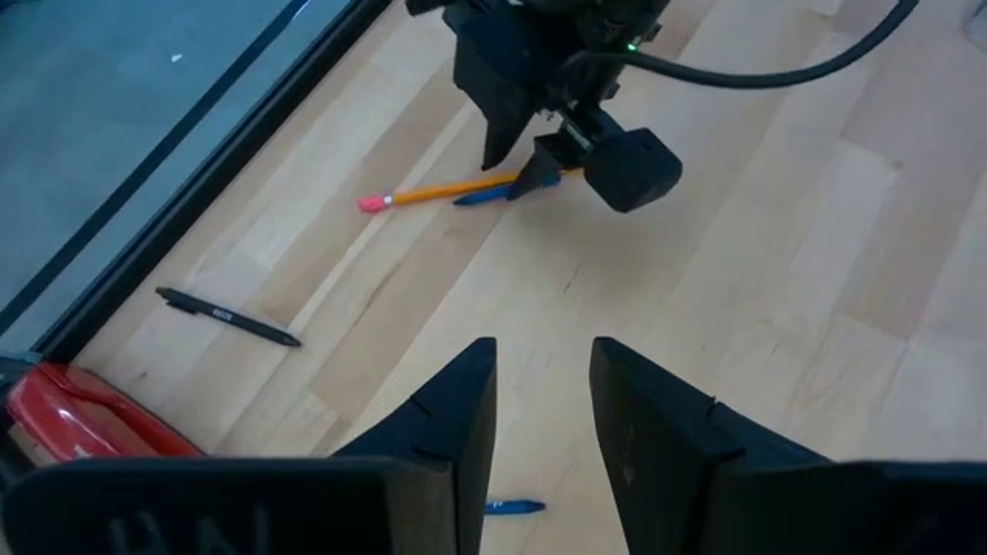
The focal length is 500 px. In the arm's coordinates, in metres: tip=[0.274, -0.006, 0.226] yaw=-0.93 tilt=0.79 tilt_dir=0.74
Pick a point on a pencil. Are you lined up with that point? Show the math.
Pencil: pixel (440, 191)
Where the gripper would land if lowered straight down: (553, 466)
Error right in the image ≈ -0.083 m
Error up in the image ≈ 0.214 m
Image right, in the arm's axes = (cos(yaw), sin(yaw)) = (cos(-0.93), sin(-0.93)) = (0.598, -0.802)
Image up, in the arm's axes = (-sin(yaw), cos(yaw)) = (0.802, 0.598)
Move = error right × image right + error up × image up = -0.083 × (0.598, -0.802) + 0.214 × (0.802, 0.598) = (0.122, 0.195) m
Target = tip + move = (0.274, -0.006) + (0.122, 0.195) = (0.396, 0.189) m
Distance to move = √(0.122² + 0.195²) = 0.230 m
Lined up (within 0.02 m)? 0.230 ≥ 0.02, so no
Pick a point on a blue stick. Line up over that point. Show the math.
Blue stick: pixel (480, 198)
Where the gripper would land if lowered straight down: (553, 466)
Error right in the image ≈ -0.049 m
Error up in the image ≈ 0.205 m
Image right, in the arm's axes = (cos(yaw), sin(yaw)) = (cos(-0.93), sin(-0.93)) = (0.598, -0.802)
Image up, in the arm's axes = (-sin(yaw), cos(yaw)) = (0.802, 0.598)
Move = error right × image right + error up × image up = -0.049 × (0.598, -0.802) + 0.205 × (0.802, 0.598) = (0.135, 0.162) m
Target = tip + move = (0.274, -0.006) + (0.135, 0.162) = (0.409, 0.156) m
Distance to move = √(0.135² + 0.162²) = 0.211 m
Lined up before moving (within 0.02 m)? 0.211 ≥ 0.02, so no
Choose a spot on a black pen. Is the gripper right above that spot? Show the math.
Black pen: pixel (229, 318)
Where the gripper would land if lowered straight down: (553, 466)
Error right in the image ≈ -0.252 m
Error up in the image ≈ 0.113 m
Image right, in the arm's axes = (cos(yaw), sin(yaw)) = (cos(-0.93), sin(-0.93)) = (0.598, -0.802)
Image up, in the arm's axes = (-sin(yaw), cos(yaw)) = (0.802, 0.598)
Move = error right × image right + error up × image up = -0.252 × (0.598, -0.802) + 0.113 × (0.802, 0.598) = (-0.060, 0.270) m
Target = tip + move = (0.274, -0.006) + (-0.060, 0.270) = (0.214, 0.264) m
Distance to move = √((-0.060)² + 0.270²) = 0.277 m
Lined up (within 0.02 m)? 0.277 ≥ 0.02, so no
